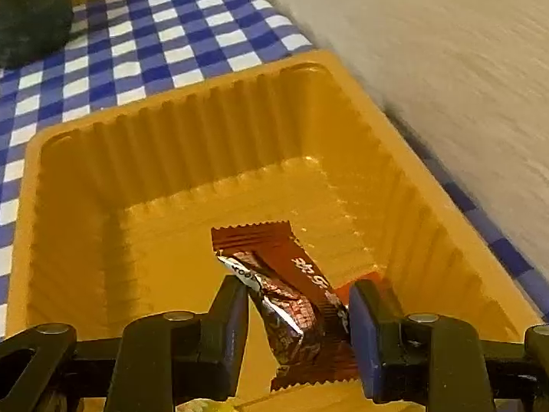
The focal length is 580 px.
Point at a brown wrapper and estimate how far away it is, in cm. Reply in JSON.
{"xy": [306, 321], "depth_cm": 13.2}
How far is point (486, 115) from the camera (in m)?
0.307
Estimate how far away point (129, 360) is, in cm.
7.8
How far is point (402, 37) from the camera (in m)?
0.373
